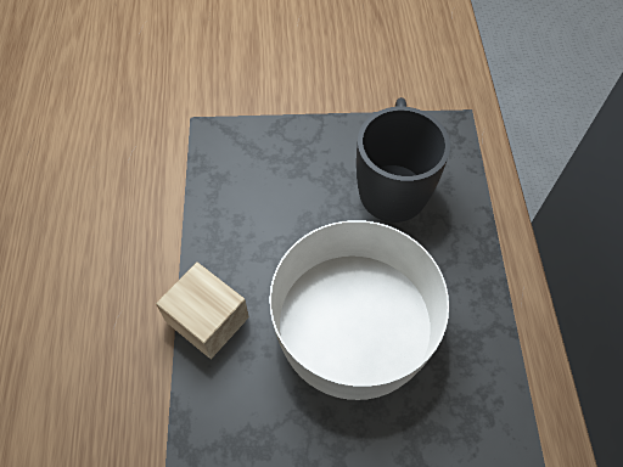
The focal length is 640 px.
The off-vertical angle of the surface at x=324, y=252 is 7 degrees.
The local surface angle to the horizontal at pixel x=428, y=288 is 84 degrees.
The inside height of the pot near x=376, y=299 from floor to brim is 6 centimeters.
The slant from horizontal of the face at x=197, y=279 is 0 degrees.
